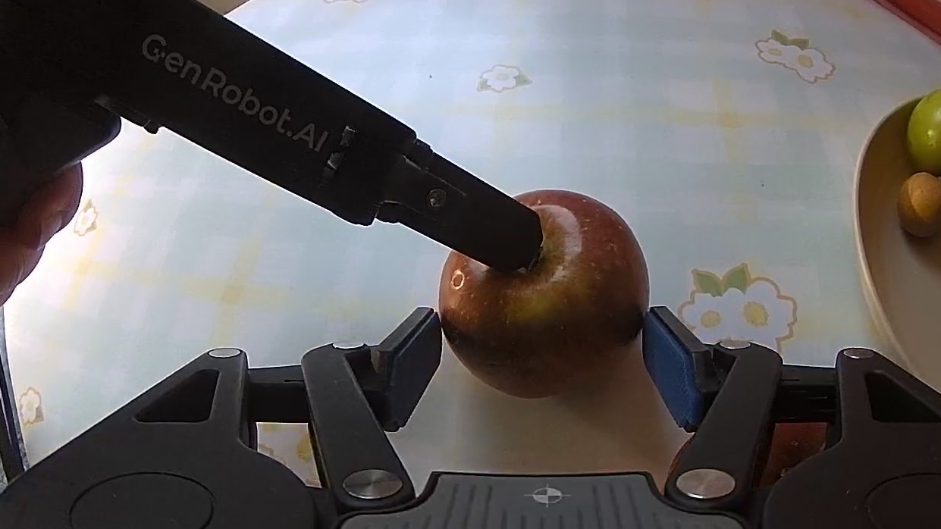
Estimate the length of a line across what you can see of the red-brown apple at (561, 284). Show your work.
Actual size: about 5.4 cm
Opposite edges: (466, 366), (629, 226)
Apparent size = sqrt((629 - 466)^2 + (366 - 226)^2) = 215 px
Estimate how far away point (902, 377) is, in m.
0.07
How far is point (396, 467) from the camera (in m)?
0.06
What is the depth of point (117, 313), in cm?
21.2
